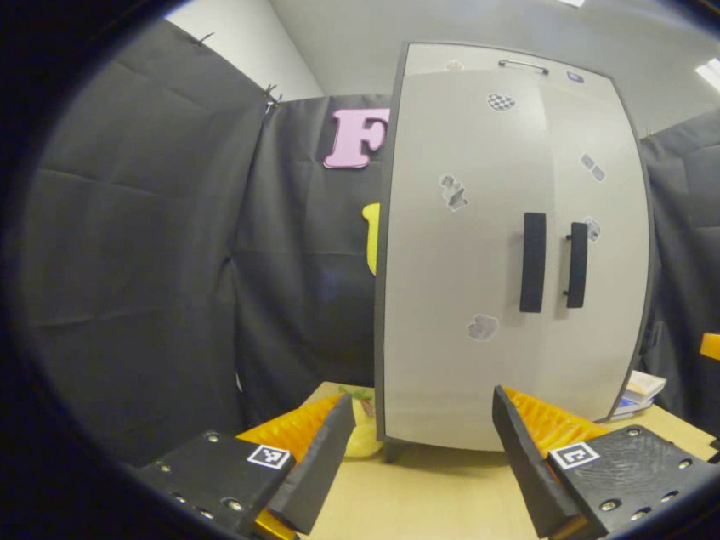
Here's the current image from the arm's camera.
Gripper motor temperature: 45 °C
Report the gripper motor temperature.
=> The gripper motor temperature is 45 °C.
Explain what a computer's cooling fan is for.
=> It moves air through the computer to carry heat away from its parts.
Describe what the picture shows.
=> A robot gripper with two dark jaws faces a pale two-door cabinet with black handles on a wooden surface, with black cloth hanging behind it.
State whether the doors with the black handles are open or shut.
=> The doors are shut.
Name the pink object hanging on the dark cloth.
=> A letter F
pixel (x=211, y=301) or the shoe cabinet at (x=508, y=250) nearer to camera
Tell me briefly.
=> The shoe cabinet at (x=508, y=250), it seems.
